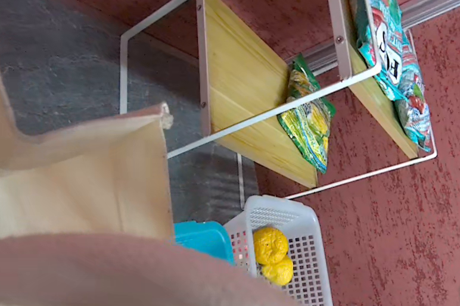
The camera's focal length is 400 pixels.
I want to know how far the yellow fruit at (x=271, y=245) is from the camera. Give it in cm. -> Around 72.2 centimetres.
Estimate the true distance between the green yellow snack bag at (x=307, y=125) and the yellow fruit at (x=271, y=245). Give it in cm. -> Around 21.4 centimetres.
